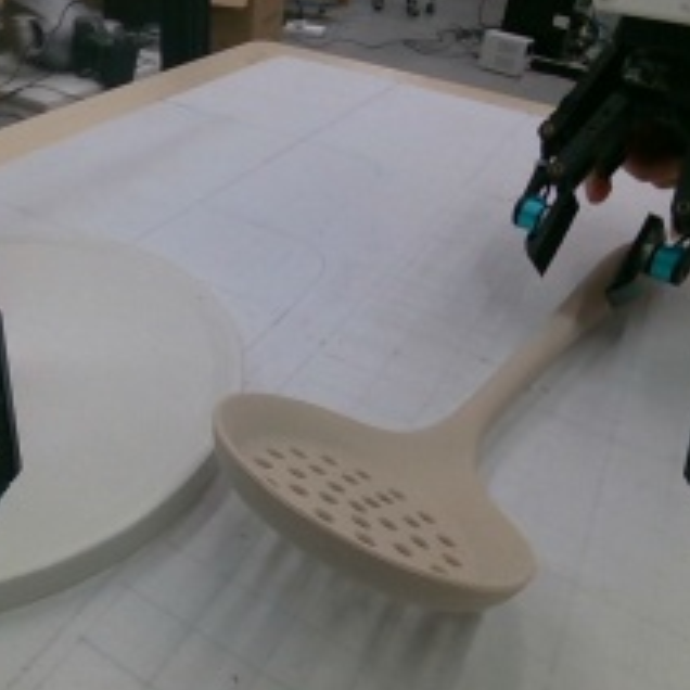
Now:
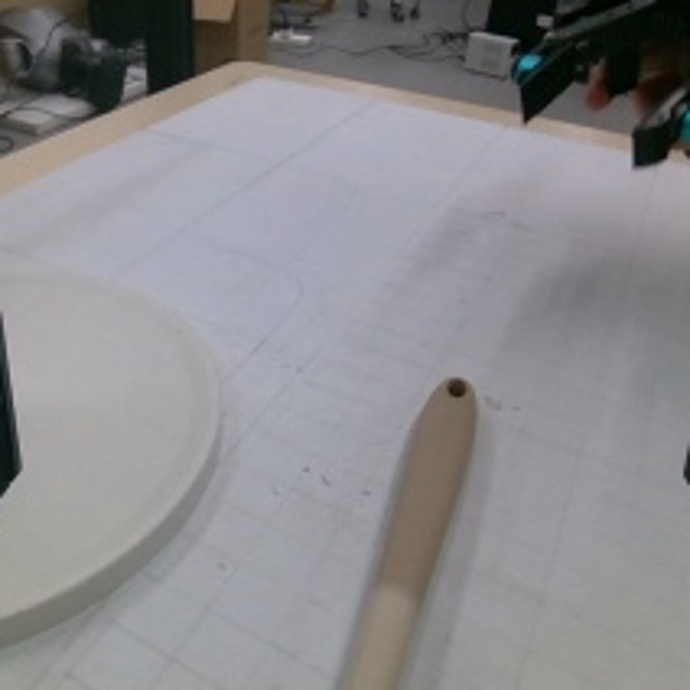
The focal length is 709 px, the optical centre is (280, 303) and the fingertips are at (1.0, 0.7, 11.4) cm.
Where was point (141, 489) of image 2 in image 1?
[160, 455]
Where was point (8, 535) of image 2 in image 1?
[22, 496]
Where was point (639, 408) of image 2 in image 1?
[672, 397]
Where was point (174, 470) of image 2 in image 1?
[194, 436]
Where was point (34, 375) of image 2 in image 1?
[53, 339]
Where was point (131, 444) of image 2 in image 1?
[151, 409]
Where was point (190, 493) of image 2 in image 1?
[210, 461]
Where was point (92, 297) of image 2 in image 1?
[112, 262]
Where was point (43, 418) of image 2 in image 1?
[61, 381]
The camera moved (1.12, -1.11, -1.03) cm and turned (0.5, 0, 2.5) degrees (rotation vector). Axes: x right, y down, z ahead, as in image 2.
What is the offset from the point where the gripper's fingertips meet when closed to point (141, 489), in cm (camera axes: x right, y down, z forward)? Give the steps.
In image 1: (160, 455)
Lens distortion: small
Without the rotation = (160, 455) rotated by (-0.5, 0, -2.5) degrees = (167, 467)
Shift in x = 167 - 141 = 26 px
Pixels from centre = 167 - 280 = -113 px
Depth = (focal length * move right - pixels from centre * move ahead) / shift = (709 * 1.12 - (-113) * (-1.03)) / 26 = (794.08 - 116.39) / 26 = 677.69 / 26 = 26.1 cm
Right of the camera = (x - centre x) * depth / focal length = (141 - 280) * 26.1 / 709 = -5.1 cm
Down from the camera = (y - centre y) * depth / focal length = (489 - 303) * 26.1 / 709 = 6.8 cm
Offset = (right, down, depth) - fingertips = (-5.1, 6.8, 26.1) - (1.0, 0.7, 11.4) = (-6.1, 6.1, 14.7) cm
Between the fingers? no
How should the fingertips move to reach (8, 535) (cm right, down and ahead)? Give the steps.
In image 1: (22, 496)
Lens distortion: small
Without the rotation = (22, 496) rotated by (-0.5, 0, -2.5) degrees = (30, 514)
Shift in x = 30 - 8 = 22 px
Pixels from centre = 30 - 280 = -250 px
Depth = (focal length * move right - pixels from centre * move ahead) / shift = (709 * 1.12 - (-250) * (-1.03)) / 22 = (794.08 - 257.5) / 22 = 536.58 / 22 = 24.4 cm
Right of the camera = (x - centre x) * depth / focal length = (8 - 280) * 24.4 / 709 = -9.4 cm
Down from the camera = (y - centre y) * depth / focal length = (535 - 303) * 24.4 / 709 = 8.0 cm
Offset = (right, down, depth) - fingertips = (-9.4, 8.0, 24.4) - (1.0, 0.7, 11.4) = (-10.4, 7.3, 13.0) cm
Between the fingers? no
